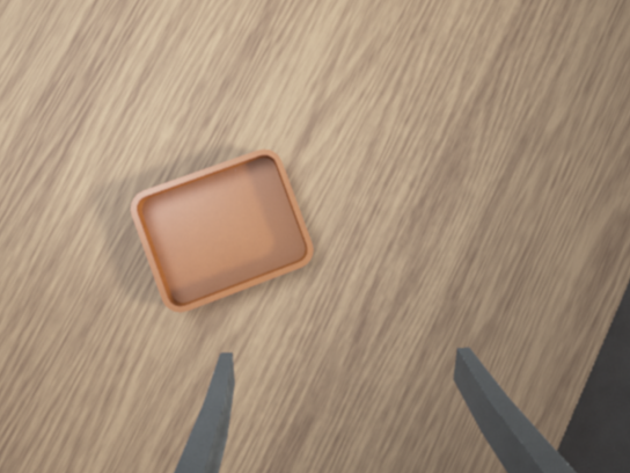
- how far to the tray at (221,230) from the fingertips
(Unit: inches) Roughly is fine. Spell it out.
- five inches
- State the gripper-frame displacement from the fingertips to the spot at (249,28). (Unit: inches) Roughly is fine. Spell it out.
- left two inches; up five inches; forward seven inches
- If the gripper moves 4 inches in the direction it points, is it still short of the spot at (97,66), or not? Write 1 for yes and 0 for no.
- 1
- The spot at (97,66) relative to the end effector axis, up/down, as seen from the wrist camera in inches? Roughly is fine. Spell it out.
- up four inches
